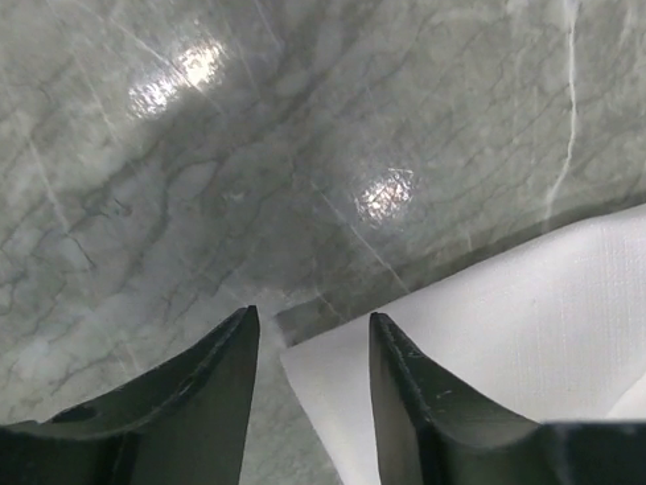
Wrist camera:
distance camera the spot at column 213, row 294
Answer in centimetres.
about 16.5 centimetres
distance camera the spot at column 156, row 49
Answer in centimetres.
about 13.8 centimetres
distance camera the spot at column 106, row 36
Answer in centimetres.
about 13.6 centimetres
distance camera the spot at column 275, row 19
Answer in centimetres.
about 13.8 centimetres
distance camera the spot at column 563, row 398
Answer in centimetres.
about 19.7 centimetres
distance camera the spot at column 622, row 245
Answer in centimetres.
about 17.3 centimetres
